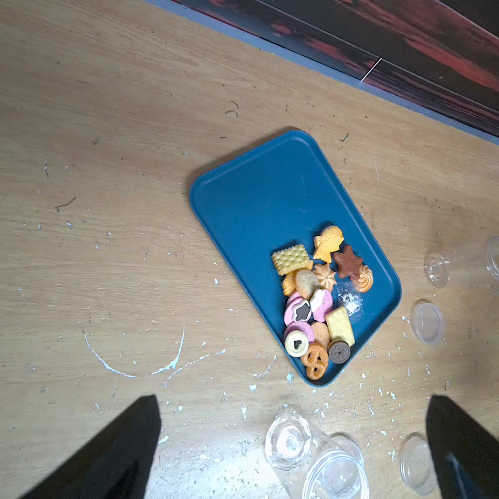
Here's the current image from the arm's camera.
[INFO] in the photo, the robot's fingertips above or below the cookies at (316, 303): below
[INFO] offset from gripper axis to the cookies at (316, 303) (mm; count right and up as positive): (37, -131)
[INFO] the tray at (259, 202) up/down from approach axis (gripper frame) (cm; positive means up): -3.1
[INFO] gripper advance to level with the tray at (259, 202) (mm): 320
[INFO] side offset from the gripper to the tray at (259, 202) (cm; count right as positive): -4.0
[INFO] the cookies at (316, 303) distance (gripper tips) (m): 0.271
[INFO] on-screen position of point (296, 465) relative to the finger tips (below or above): below
